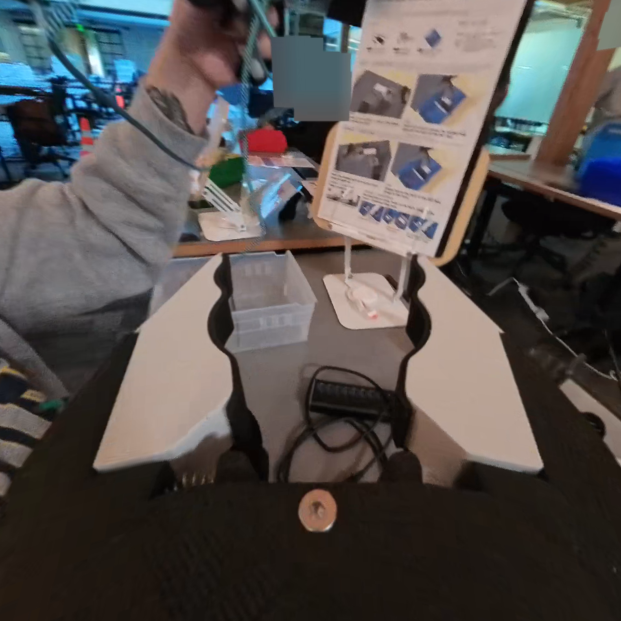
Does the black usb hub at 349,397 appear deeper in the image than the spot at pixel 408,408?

Yes

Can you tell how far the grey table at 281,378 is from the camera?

580 mm

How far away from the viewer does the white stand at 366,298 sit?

771 mm

